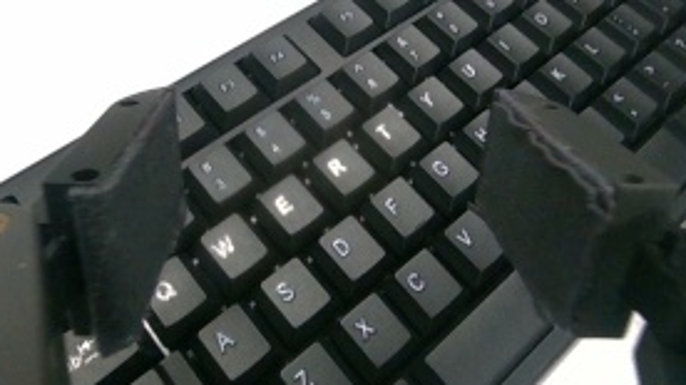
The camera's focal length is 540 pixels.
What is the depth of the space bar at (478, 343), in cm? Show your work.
Physical size ≈ 1.6 cm
Endpoints: (459, 323), (508, 373)
Apparent size = sqrt((508 - 459)^2 + (373 - 323)^2) = 70 px
Distance from the camera = focal length * physical size / apparent size = 540 * 1.6 / 70 = 12.3 cm
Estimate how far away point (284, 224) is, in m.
0.140
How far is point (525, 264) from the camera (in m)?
0.096
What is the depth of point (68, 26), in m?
0.194
